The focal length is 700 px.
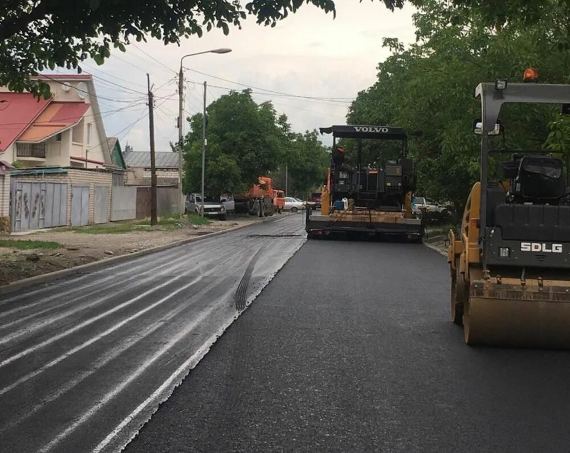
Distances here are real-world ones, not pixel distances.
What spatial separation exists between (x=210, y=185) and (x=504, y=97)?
32967 mm

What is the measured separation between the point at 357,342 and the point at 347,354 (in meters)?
0.58

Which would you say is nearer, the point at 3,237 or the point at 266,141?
the point at 3,237

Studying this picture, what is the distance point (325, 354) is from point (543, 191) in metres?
2.81

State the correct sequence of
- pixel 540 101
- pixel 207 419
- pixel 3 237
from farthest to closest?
pixel 3 237 → pixel 540 101 → pixel 207 419

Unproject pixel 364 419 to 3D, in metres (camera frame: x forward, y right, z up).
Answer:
(4.96, 0.57, -1.37)

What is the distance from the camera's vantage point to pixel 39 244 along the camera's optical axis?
17875mm

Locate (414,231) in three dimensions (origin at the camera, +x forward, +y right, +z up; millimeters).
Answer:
(23188, 4308, -170)

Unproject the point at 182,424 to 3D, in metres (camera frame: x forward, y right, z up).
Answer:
(4.81, -0.71, -1.36)

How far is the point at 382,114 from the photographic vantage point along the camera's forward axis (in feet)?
130

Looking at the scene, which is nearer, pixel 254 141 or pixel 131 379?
pixel 131 379

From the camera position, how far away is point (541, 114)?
48.9 ft

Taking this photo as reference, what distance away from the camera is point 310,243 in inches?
875

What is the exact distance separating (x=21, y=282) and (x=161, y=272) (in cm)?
309

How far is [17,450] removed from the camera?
14.2 feet

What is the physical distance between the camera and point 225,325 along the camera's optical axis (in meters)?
8.33

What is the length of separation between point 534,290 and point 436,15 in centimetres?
1344

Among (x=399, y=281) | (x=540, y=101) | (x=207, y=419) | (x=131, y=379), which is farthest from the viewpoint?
(x=399, y=281)

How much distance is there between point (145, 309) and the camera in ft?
31.3

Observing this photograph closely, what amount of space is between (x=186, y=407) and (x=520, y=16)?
287 inches

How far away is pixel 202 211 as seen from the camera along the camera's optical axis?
36438mm

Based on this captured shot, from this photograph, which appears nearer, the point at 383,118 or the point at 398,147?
the point at 398,147

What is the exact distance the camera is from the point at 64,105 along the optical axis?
127 feet
